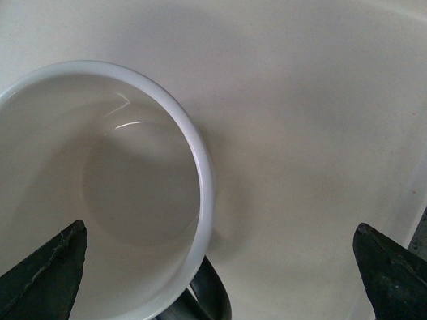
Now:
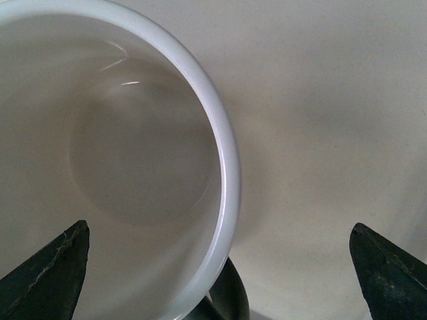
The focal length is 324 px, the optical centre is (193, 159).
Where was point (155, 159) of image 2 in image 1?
[153, 187]
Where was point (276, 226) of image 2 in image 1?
[259, 247]
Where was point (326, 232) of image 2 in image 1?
[304, 252]
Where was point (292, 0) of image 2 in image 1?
[270, 56]
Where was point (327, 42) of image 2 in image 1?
[299, 90]
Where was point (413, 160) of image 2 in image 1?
[376, 189]
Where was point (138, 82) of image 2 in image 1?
[139, 122]
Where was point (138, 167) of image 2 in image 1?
[139, 194]
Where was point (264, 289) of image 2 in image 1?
[250, 305]
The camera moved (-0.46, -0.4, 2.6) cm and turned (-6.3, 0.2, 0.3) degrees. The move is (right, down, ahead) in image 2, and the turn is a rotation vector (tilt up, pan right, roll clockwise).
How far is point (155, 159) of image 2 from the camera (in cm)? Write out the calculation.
Same point in image 1: (153, 187)
Lens distortion: small
With the camera's turn undone = (153, 187) rotated by (6.3, -0.2, -0.3) degrees = (152, 152)
Parallax in y = 152 - 159 = -7 px, too small to triangulate
Depth by eye ~ 16.7 cm
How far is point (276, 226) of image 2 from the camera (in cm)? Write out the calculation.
Same point in image 1: (259, 247)
Lens distortion: small
With the camera's turn undone = (259, 247) rotated by (6.3, -0.2, -0.3) degrees = (257, 209)
Parallax in x = 257 - 276 = -19 px
Pixels from centre = 257 - 193 = 64 px
Depth = (focal length * move right - pixels from centre * move ahead) / parallax = (324 * (-0.46) - 64 * 2.6) / (-19) = (-149.04 - 166.4) / (-19) = -315.44 / (-19) = 16.6 cm
